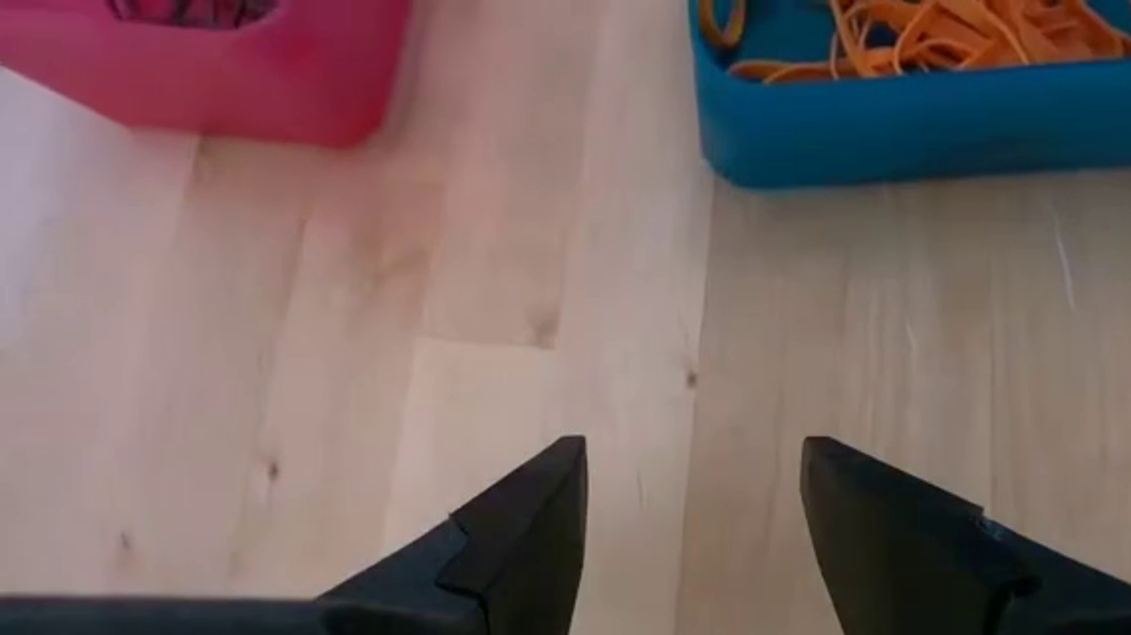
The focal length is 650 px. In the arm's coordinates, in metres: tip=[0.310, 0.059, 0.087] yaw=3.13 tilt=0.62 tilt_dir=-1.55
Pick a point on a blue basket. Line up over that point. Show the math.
Blue basket: at (1122, 112)
Where the gripper would land: (682, 506)
Error right in the picture ≈ 0.123 m
Error up in the picture ≈ 0.103 m
Picture right, in the arm's axes = (cos(yaw), sin(yaw)) = (cos(3.13), sin(3.13)) = (-1.000, 0.012)
Picture up, in the arm's axes = (-sin(yaw), cos(yaw)) = (-0.012, -1.000)
Move = error right * picture right + error up * picture up = 0.123 * (-1.000, 0.012) + 0.103 * (-0.012, -1.000) = (-0.124, -0.102) m
New position = tip + move = (0.310, 0.059) + (-0.124, -0.102) = (0.186, -0.043) m
Length of the move = sqrt((-0.124)^2 + (-0.102)^2) = 0.161 m
Lined up to begin with (within 0.02 m)? 0.161 >= 0.02, so no
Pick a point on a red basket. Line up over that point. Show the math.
Red basket: at (241, 68)
Where the gripper would land: (682, 506)
Error right in the picture ≈ -0.122 m
Error up in the picture ≈ 0.117 m
Picture right, in the arm's axes = (cos(yaw), sin(yaw)) = (cos(3.13), sin(3.13)) = (-1.000, 0.012)
Picture up, in the arm's axes = (-sin(yaw), cos(yaw)) = (-0.012, -1.000)
Move = error right * picture right + error up * picture up = -0.122 * (-1.000, 0.012) + 0.117 * (-0.012, -1.000) = (0.121, -0.118) m
New position = tip + move = (0.310, 0.059) + (0.121, -0.118) = (0.431, -0.059) m
Length of the move = sqrt(0.121^2 + (-0.118)^2) = 0.169 m
Lined up to begin with (within 0.02 m)? 0.169 >= 0.02, so no
